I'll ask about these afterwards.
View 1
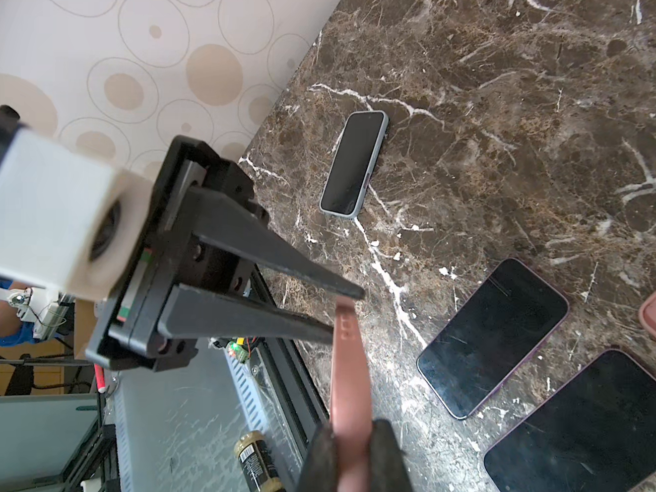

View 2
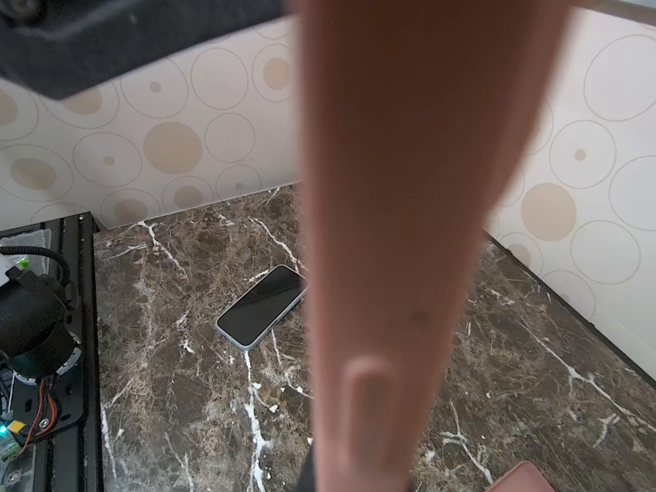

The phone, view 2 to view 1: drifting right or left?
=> right
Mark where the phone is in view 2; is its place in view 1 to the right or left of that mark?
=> right
